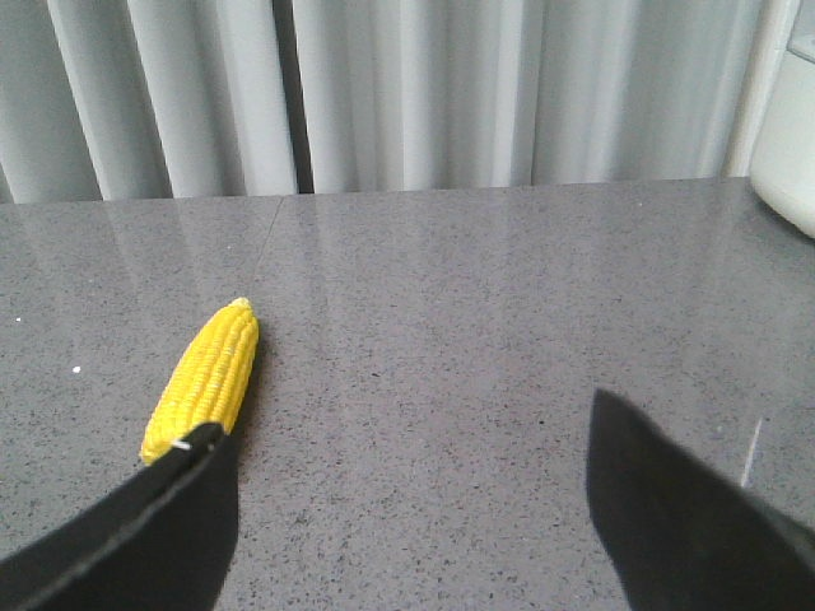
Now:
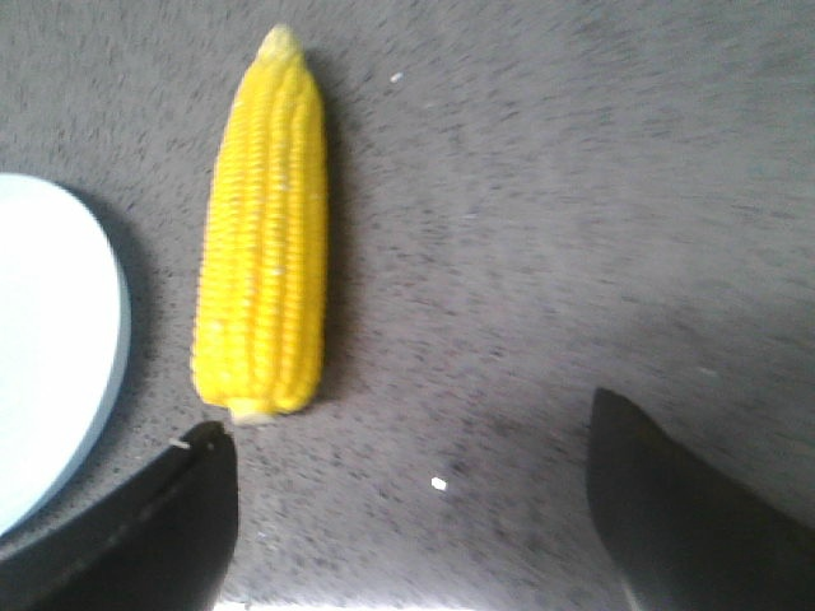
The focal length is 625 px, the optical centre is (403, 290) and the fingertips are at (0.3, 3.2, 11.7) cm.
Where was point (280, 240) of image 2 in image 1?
[222, 374]
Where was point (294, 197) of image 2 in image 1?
[234, 360]
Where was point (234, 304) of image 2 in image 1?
[185, 395]
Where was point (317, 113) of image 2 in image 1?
[256, 335]
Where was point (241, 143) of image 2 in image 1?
[210, 333]
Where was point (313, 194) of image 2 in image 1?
[245, 365]
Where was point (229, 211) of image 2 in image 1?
[194, 358]
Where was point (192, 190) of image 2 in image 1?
[157, 377]
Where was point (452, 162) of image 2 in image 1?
[330, 373]
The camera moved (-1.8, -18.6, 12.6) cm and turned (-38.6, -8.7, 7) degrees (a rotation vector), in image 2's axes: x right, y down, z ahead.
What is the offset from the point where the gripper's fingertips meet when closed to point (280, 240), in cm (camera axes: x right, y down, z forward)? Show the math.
Same point in image 1: (222, 374)
Lens distortion: small
Without the rotation = (222, 374) rotated by (38.6, 8.7, -7) degrees = (291, -60)
Shift in y = -60 - 240 = -300 px
Pixels from centre = -60 - 290 = -350 px
Depth = (focal length × move down - pixels from centre × move ahead) / shift = (625 × (-18.6) - (-350) × 12.6) / (-300) = (-11625 - (-4410)) / (-300) = -7215 / (-300) = 24.1 cm
Right of the camera = (x - centre x) × depth / focal length = (280 - 403) × 24.1 / 625 = -4.7 cm
Down from the camera = (y - centre y) × depth / focal length = (240 - 290) × 24.1 / 625 = -1.9 cm
From the fingertips = (right, down, depth) - fingertips = (-4.7, -1.9, 24.1) - (0.3, 3.2, 11.7) = (-5.0, -5.1, 12.4) cm
Is that point where the fingertips would close? no
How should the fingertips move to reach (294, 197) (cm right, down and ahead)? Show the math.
Same point in image 1: (234, 360)
Lens distortion: small
Without the rotation = (234, 360) rotated by (38.6, 8.7, -7) degrees = (299, -79)
Shift in y = -79 - 197 = -276 px
Pixels from centre = -79 - 290 = -369 px
Depth = (focal length × move down - pixels from centre × move ahead) / shift = (625 × (-18.6) - (-369) × 12.6) / (-276) = (-11625 - (-4649.4)) / (-276) = -6975.6 / (-276) = 25.3 cm
Right of the camera = (x - centre x) × depth / focal length = (294 - 403) × 25.3 / 625 = -4.4 cm
Down from the camera = (y - centre y) × depth / focal length = (197 - 290) × 25.3 / 625 = -3.8 cm
From the fingertips = (right, down, depth) - fingertips = (-4.4, -3.8, 25.3) - (0.3, 3.2, 11.7) = (-4.7, -7.0, 13.6) cm
Is that point where the fingertips would close? no
